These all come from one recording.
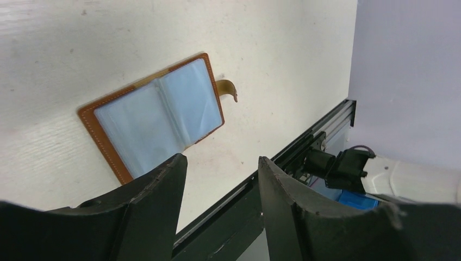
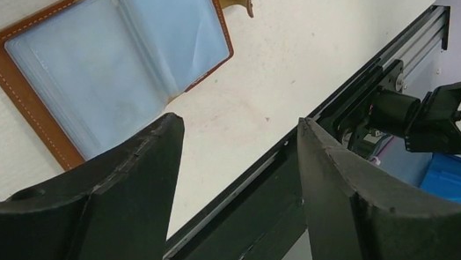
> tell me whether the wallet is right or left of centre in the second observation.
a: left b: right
a
